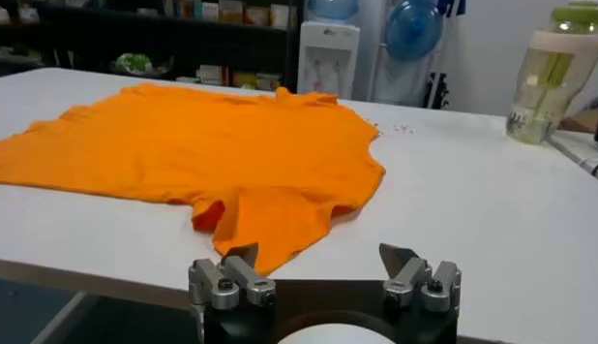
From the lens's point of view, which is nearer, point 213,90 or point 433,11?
point 213,90

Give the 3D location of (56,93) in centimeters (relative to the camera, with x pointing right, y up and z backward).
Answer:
(-50.6, 16.3, -67.4)

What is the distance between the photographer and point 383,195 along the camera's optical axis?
0.406 m

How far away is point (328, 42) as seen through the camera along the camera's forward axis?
1571 millimetres

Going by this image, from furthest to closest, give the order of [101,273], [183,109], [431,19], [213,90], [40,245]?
[431,19] → [213,90] → [183,109] → [40,245] → [101,273]

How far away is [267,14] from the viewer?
71.33 inches

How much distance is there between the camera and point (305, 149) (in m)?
0.507

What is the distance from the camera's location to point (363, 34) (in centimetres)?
186.5

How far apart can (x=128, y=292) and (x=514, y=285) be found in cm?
34.3

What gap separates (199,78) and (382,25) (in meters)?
1.125

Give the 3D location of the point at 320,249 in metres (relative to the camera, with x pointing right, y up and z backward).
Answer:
(0.021, -0.076, -0.314)

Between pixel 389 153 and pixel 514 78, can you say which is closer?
pixel 389 153

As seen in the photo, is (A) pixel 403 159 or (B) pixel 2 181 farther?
(A) pixel 403 159

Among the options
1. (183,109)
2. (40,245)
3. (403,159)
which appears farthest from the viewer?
(183,109)

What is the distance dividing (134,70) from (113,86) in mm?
1383

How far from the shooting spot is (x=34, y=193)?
1.205 ft

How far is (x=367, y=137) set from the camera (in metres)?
0.562

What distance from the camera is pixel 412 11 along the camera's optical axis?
1.495 m

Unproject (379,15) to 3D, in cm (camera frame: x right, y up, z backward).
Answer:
(45.3, 87.3, -179.6)

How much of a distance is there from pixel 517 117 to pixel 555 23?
0.527 feet

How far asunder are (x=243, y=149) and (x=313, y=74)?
1286 mm

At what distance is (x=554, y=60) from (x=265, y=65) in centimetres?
170.2

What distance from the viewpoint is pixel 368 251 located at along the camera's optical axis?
0.315m
